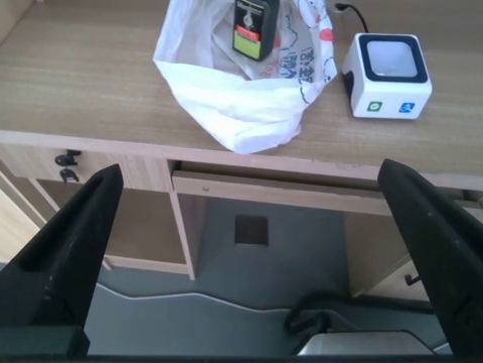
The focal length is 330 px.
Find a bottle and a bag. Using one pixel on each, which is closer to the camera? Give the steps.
Bottle: pixel (255, 23), depth ≈ 49.7 cm
Bag: pixel (244, 96), depth ≈ 40.5 cm
Depths: 40.5 < 49.7
Closer: bag
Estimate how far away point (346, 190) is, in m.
0.53
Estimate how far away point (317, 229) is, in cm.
117.1
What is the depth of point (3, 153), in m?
0.53
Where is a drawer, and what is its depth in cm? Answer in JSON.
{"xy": [29, 160], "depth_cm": 54.0}
